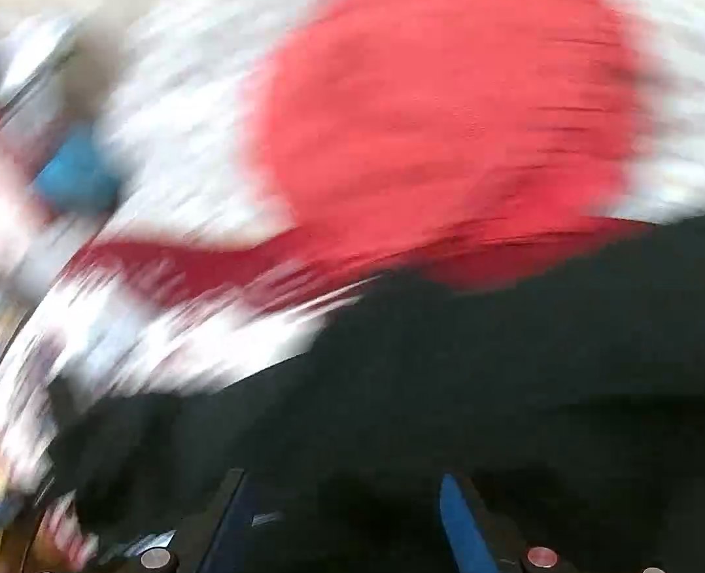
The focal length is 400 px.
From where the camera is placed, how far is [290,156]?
37.4cm

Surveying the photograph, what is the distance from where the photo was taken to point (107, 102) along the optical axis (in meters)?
0.763

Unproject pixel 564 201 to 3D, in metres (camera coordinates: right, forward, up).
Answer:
(0.151, 0.262, 0.068)

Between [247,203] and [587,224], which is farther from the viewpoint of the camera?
[247,203]

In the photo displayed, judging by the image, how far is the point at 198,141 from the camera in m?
0.625

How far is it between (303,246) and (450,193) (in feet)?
0.540

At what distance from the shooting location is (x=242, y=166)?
1.885ft

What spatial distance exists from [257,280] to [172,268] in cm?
20.4

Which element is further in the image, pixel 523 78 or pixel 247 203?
pixel 247 203

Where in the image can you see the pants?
(502, 384)

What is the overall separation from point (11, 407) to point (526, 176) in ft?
2.335

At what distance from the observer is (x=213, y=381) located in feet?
1.031

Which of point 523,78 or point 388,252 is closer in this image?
point 523,78

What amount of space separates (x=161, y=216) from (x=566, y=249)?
0.627 m

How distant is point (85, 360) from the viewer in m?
0.463

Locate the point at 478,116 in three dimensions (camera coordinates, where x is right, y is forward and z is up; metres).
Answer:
(0.090, 0.268, 0.129)

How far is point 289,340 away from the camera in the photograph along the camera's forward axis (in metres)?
0.304

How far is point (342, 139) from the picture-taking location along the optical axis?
0.330 metres
